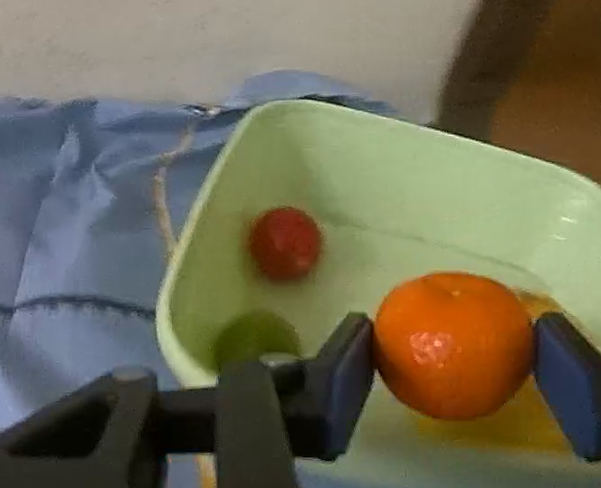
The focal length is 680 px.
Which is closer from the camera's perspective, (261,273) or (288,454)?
(288,454)

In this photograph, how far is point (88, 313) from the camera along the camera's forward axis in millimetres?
240

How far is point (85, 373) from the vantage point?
8.68 inches

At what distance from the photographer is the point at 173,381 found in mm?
227

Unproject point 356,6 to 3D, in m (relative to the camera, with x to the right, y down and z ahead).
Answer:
(0.025, -0.117, 0.321)

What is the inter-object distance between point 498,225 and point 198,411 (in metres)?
0.235

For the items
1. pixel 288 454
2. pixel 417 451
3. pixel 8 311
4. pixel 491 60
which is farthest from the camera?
pixel 491 60

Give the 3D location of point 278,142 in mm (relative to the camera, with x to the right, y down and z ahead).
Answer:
(-10, -43, 290)

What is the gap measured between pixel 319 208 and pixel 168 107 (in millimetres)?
93

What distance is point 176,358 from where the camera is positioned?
0.568 ft

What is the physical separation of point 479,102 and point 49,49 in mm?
230

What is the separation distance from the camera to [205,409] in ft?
0.330

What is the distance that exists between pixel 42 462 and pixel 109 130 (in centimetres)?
26.4

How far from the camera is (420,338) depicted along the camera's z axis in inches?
5.61

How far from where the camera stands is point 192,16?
1.011 ft

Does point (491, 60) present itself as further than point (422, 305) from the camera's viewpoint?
Yes

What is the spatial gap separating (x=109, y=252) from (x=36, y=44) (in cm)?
11.3

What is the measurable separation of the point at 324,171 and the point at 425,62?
3.80 inches

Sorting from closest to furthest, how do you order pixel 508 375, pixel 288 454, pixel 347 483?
pixel 288 454
pixel 508 375
pixel 347 483

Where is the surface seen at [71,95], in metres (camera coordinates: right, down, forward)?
(-0.118, -0.070, 0.321)

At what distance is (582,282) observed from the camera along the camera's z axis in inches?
10.84

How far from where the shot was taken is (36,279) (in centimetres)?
24.8

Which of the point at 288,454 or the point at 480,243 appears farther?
the point at 480,243
